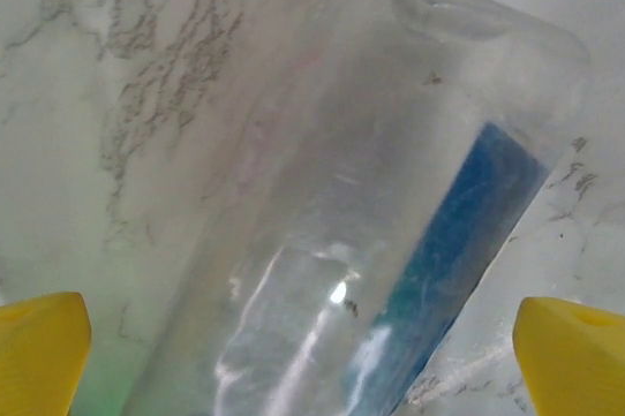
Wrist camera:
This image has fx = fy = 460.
how much do i slide the jaws over and up or down so they're lined up on the bottle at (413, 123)
(Unit: mm) Count right and down as positive.
[29, -27]
Distance of the bottle from the lens (mm)?
120
